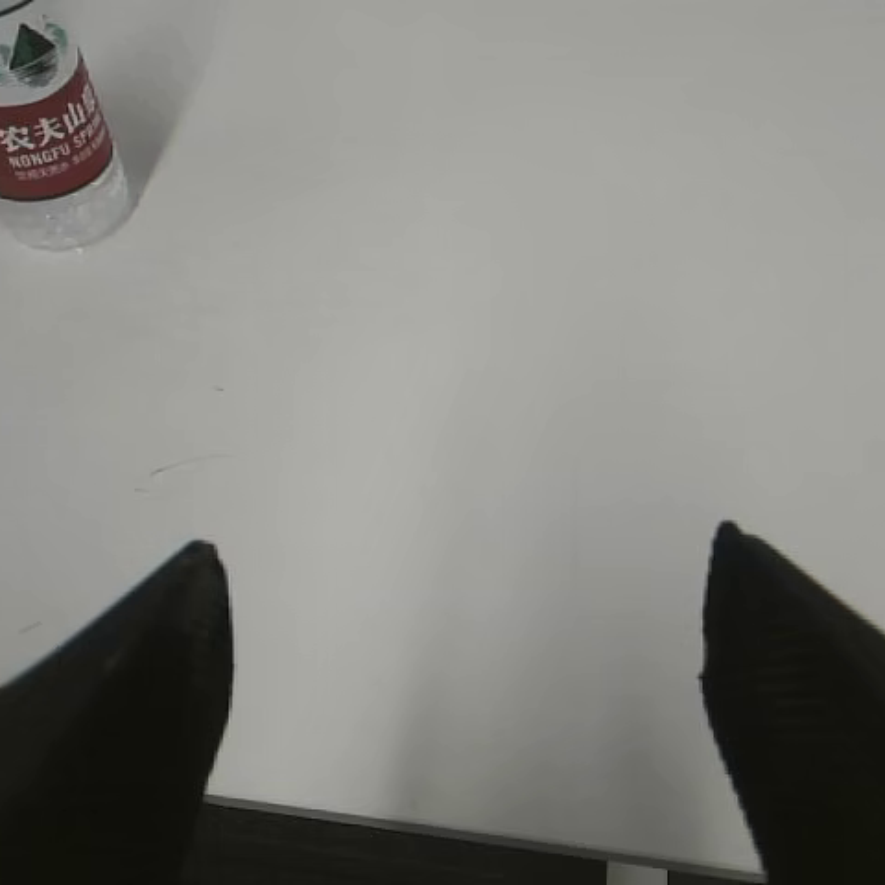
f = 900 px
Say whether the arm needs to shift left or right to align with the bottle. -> left
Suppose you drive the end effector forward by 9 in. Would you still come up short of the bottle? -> yep
